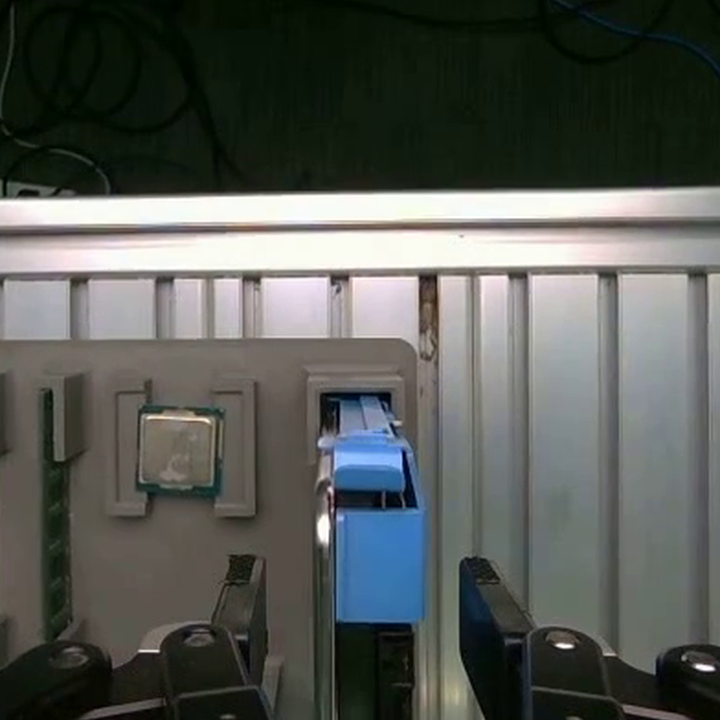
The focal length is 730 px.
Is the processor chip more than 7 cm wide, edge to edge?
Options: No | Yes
No
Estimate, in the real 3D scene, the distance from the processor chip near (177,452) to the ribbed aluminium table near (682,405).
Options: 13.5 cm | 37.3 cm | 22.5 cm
22.5 cm
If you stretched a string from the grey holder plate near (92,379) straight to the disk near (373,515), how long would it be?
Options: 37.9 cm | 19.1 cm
19.1 cm
